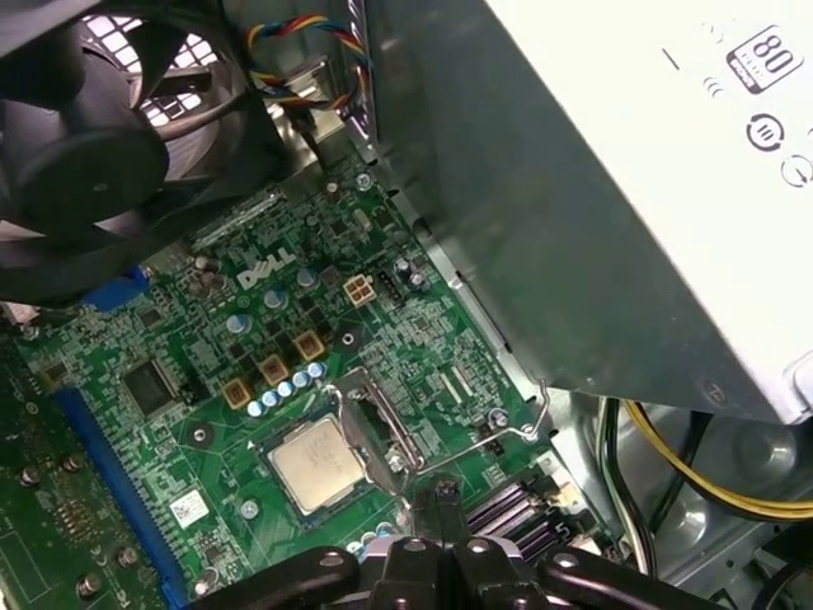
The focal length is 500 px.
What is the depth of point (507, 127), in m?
0.106
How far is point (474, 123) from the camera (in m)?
0.121
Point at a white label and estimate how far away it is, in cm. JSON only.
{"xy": [191, 508], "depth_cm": 21.1}
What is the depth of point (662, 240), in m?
0.082
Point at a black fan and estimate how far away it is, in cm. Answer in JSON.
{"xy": [103, 187], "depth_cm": 12.9}
